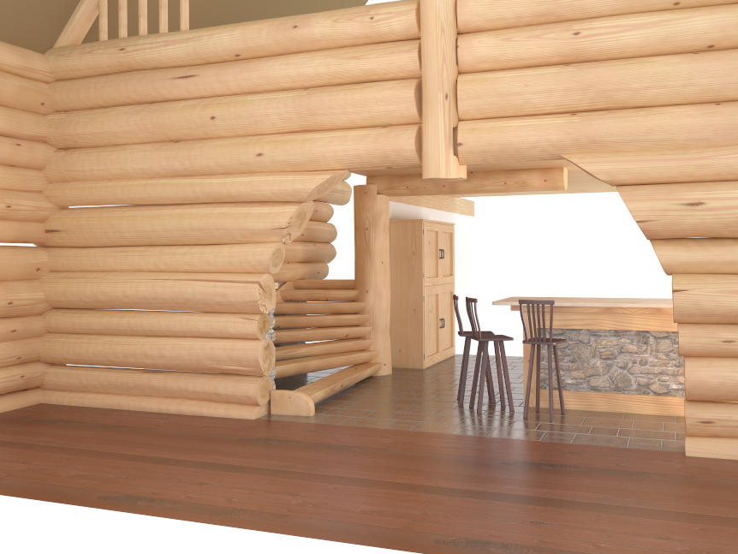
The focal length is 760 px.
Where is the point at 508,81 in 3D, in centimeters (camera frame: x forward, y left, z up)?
(737, -137, 192)

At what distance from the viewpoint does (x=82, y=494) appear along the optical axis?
592 centimetres

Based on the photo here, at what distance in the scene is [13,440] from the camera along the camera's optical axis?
7710 millimetres

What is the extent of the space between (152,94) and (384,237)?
4119 mm

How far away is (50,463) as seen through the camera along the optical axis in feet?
22.4

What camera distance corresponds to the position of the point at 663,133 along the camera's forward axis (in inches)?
270

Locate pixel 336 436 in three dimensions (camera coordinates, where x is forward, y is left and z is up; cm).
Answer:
(770, 32, -160)

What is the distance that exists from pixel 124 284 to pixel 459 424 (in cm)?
426

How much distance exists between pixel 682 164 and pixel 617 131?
66cm

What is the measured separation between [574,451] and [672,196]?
98.2 inches

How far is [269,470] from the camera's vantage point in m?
6.50

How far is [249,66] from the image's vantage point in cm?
856

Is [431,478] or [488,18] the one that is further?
[488,18]

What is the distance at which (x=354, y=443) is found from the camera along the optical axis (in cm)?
738

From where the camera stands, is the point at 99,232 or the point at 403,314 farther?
the point at 403,314

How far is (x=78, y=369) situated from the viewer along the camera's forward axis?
31.6ft

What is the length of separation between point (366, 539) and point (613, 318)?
487 centimetres

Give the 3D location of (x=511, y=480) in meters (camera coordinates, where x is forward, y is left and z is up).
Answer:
(6.10, -1.15, -1.63)

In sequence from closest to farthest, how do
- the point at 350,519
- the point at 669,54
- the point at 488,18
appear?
the point at 350,519, the point at 669,54, the point at 488,18

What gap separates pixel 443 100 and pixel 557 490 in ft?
12.8

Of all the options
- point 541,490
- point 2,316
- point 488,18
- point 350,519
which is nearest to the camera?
point 350,519

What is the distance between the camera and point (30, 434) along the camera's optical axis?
314 inches

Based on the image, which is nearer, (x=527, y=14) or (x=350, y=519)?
(x=350, y=519)
